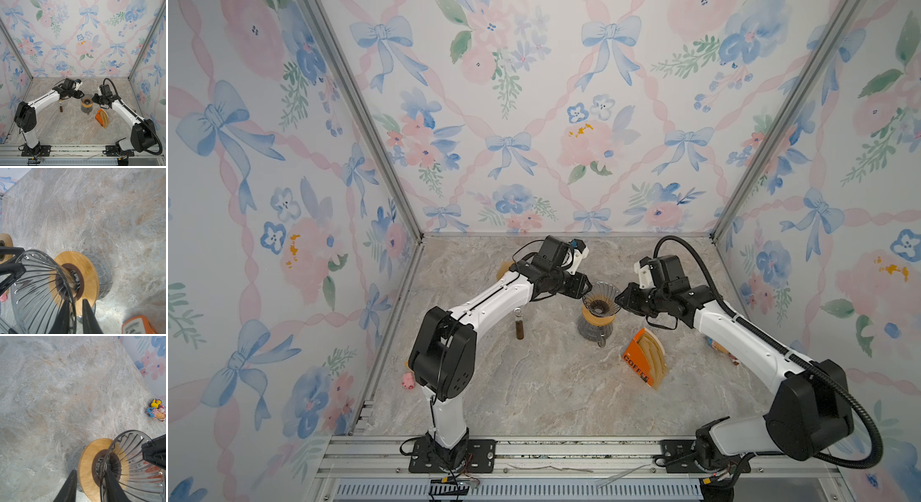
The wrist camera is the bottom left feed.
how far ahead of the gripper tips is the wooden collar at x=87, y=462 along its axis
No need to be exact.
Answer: The wooden collar at x=87, y=462 is 5 centimeters ahead.
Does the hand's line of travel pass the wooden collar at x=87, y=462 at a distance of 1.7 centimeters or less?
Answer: Nope
